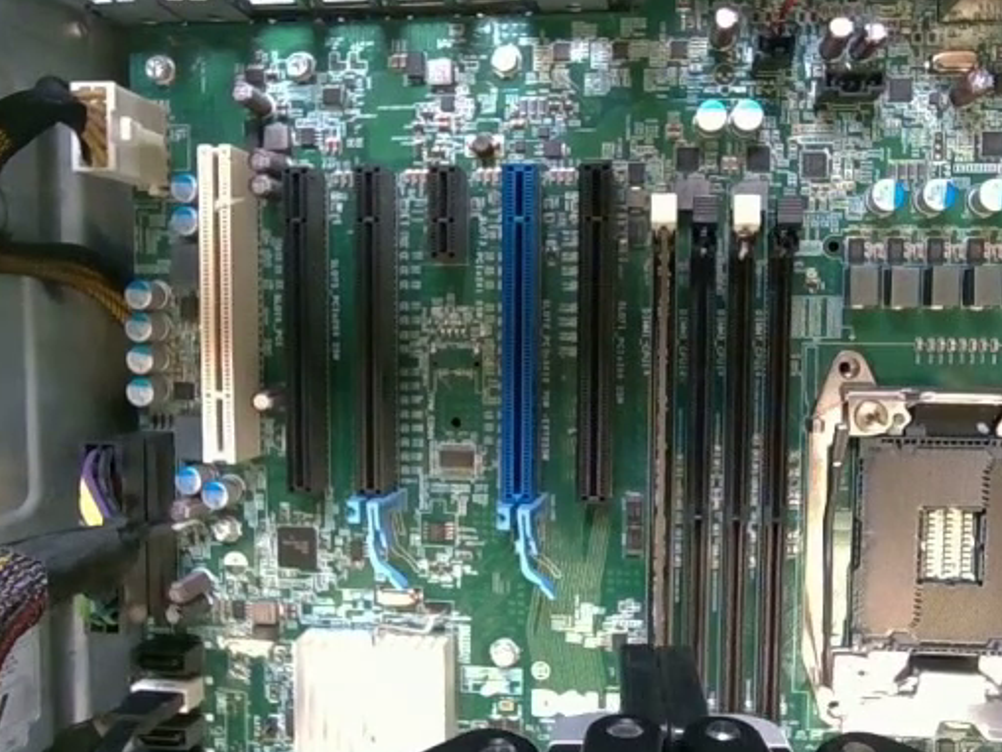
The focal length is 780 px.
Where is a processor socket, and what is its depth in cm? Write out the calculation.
Pixel: (951, 546)
Opposite edges: (945, 725), (955, 391)
Apparent span = √((955 − 945)² + (725 − 391)²) = 334 px
Real span ≈ 8.8 cm
Distance from the camera = focal length × real span ÷ apparent span = 780 × 8.8 ÷ 334 = 20.6 cm
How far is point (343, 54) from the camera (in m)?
0.216
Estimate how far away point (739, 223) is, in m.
0.191
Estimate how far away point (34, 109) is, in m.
0.166
